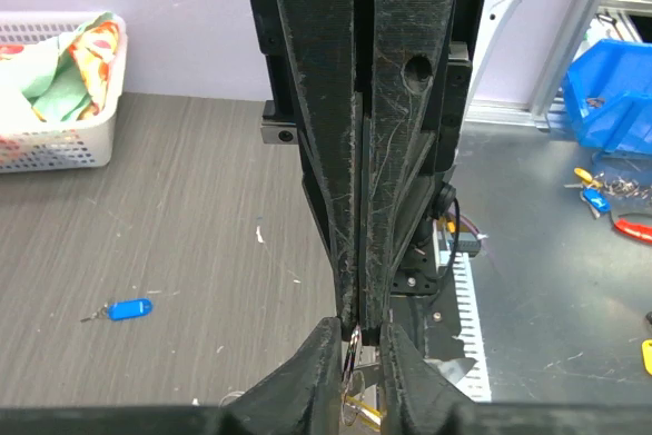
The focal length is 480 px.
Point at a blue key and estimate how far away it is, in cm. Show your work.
Position in the image: (129, 308)
Opposite edges: (107, 312), (153, 306)
Size in the image = √((153 - 107)² + (312 - 306)²) = 46 px
Actual size ≈ 5.2 cm
Distance from the camera = focal length × actual size / size in the image = 480 × 5.2 / 46 = 54.3 cm
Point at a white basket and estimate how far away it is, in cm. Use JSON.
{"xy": [5, 154], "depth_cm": 61.2}
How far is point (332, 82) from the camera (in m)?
0.132
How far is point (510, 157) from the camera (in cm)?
77.7
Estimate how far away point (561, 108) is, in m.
0.857
